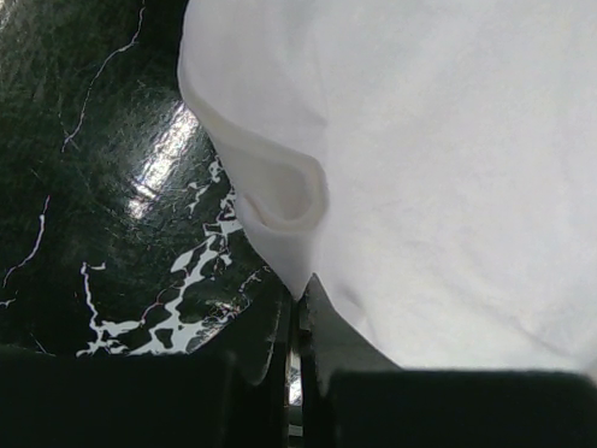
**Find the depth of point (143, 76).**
18.8 cm

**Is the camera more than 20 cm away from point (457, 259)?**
Yes

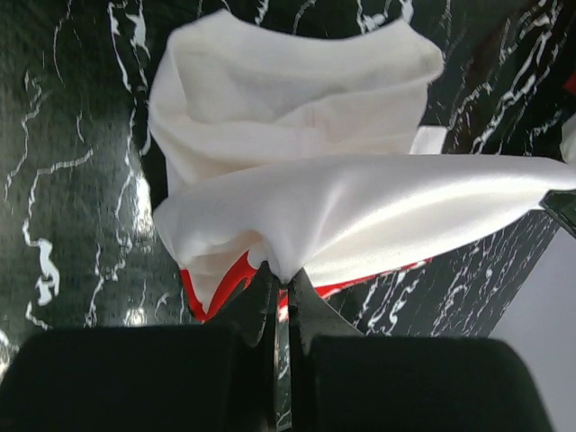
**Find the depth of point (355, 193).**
14.9 cm

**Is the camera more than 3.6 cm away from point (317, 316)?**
Yes

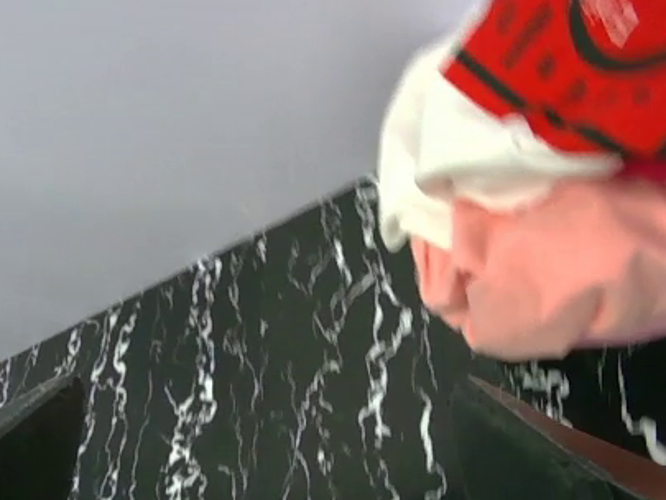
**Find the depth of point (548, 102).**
32.3 cm

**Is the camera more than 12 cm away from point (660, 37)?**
Yes

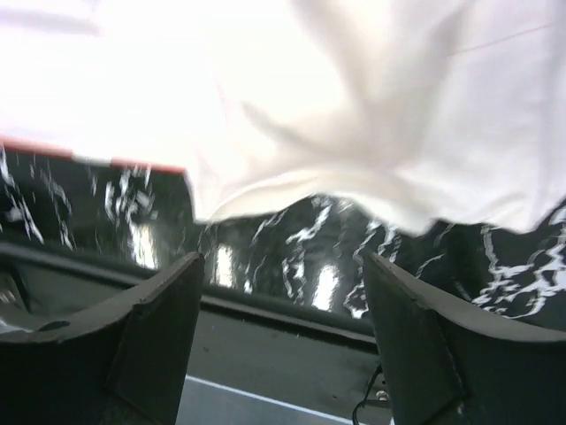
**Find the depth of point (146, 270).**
34.9 cm

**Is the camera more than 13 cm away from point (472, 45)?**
Yes

